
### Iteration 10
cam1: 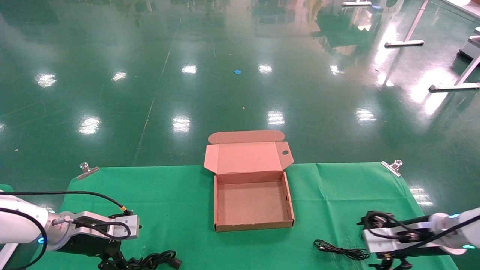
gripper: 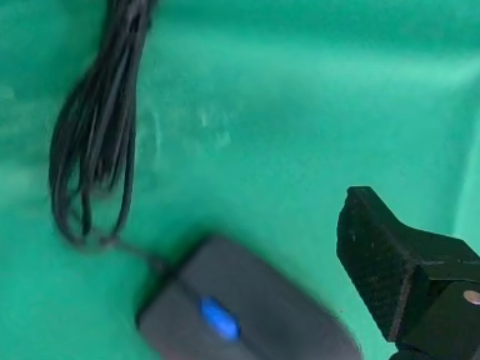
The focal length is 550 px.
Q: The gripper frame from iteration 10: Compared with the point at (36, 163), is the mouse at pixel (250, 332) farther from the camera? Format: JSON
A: {"estimate": true}
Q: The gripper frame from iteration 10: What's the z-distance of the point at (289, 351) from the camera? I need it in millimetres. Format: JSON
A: {"estimate_mm": 232}

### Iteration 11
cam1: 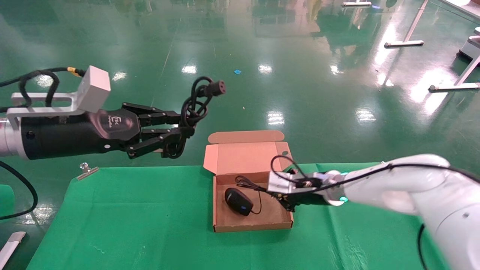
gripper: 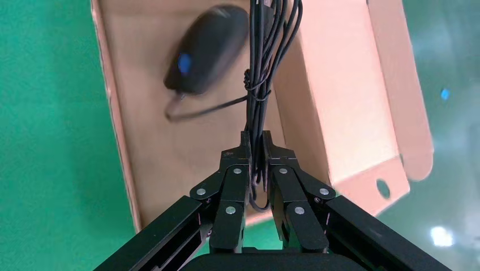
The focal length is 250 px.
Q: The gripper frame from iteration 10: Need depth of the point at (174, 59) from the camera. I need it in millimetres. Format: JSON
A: {"estimate_mm": 205}
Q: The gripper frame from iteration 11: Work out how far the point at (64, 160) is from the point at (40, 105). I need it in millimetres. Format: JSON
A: {"estimate_mm": 47}
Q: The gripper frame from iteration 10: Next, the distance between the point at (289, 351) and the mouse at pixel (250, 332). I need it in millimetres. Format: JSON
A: {"estimate_mm": 18}
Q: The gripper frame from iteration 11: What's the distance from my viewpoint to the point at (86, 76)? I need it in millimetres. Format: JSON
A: {"estimate_mm": 212}
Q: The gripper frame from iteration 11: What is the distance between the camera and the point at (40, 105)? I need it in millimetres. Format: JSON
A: {"estimate_mm": 198}
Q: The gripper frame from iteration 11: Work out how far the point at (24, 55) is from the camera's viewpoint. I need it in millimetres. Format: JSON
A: {"estimate_mm": 197}
